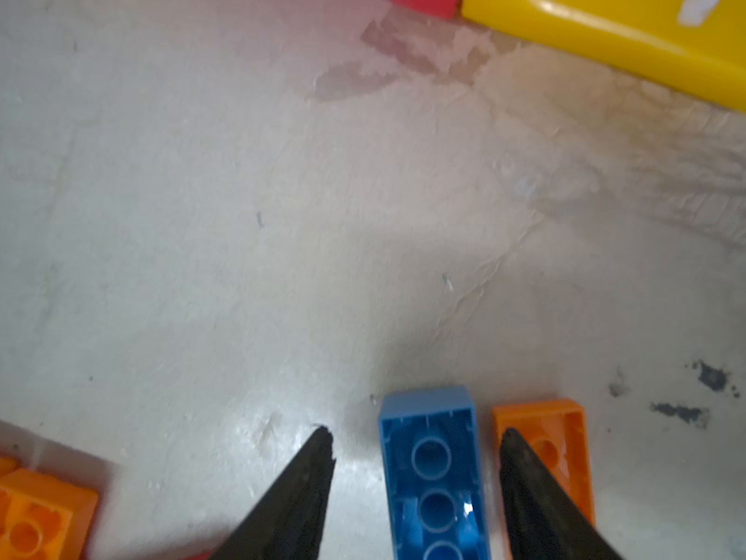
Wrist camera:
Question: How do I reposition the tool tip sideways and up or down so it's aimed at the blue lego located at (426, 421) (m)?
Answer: Right by 0.004 m / up by 0.006 m

